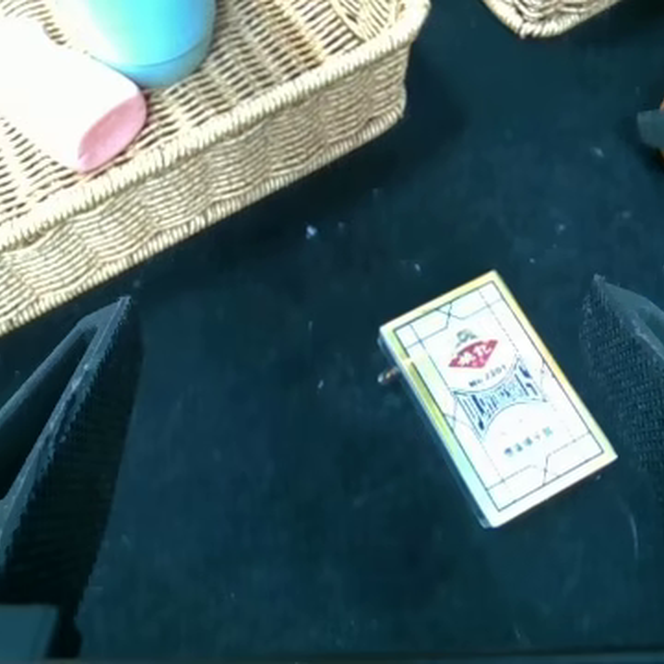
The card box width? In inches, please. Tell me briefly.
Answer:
The width across the card box works out to 2.4 inches.
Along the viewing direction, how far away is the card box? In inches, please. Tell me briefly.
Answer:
In this image, the depth of the card box is roughly 10.1 inches.
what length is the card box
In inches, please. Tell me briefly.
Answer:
The physical length of the card box comes to roughly 3.8 inches.
